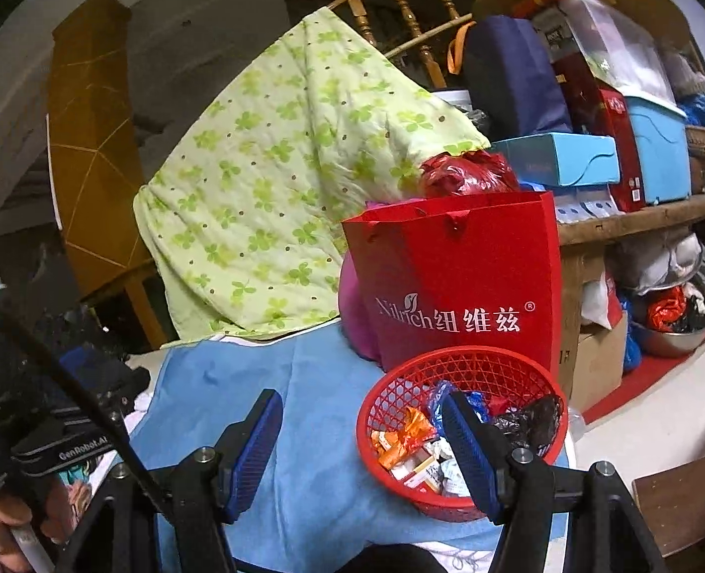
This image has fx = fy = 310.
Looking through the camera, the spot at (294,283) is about 120.1 cm away.
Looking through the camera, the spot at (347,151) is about 91.2 cm away.
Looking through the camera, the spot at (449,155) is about 60.5 cm away.
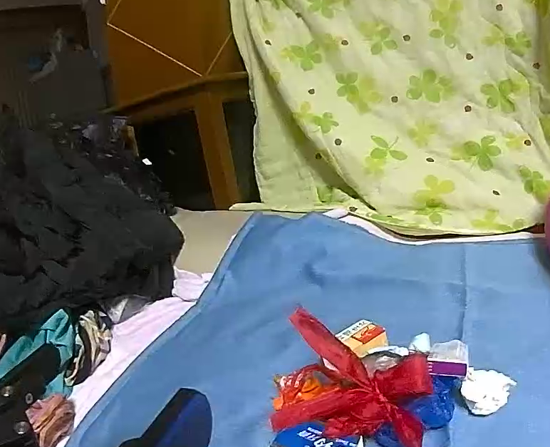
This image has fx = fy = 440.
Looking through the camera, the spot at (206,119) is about 125.2 cm away.
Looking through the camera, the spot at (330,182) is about 123.0 cm away.
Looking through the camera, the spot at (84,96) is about 432.4 cm away.
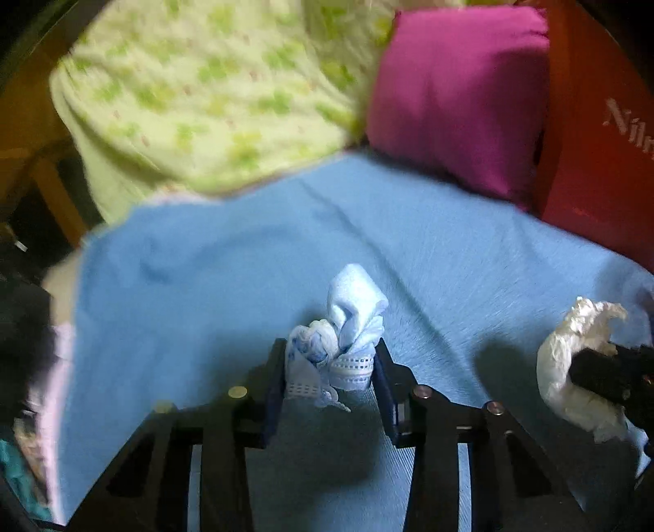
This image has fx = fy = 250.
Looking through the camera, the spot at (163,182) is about 55.7 cm away.
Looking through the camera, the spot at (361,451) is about 12.9 cm away.
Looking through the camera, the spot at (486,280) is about 19.3 cm away.
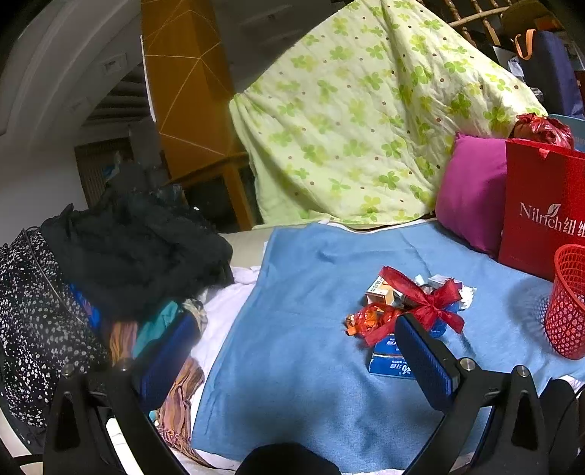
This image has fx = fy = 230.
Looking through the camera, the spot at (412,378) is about 30.3 cm away.
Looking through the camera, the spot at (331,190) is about 105.7 cm away.
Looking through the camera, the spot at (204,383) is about 42.1 cm away.
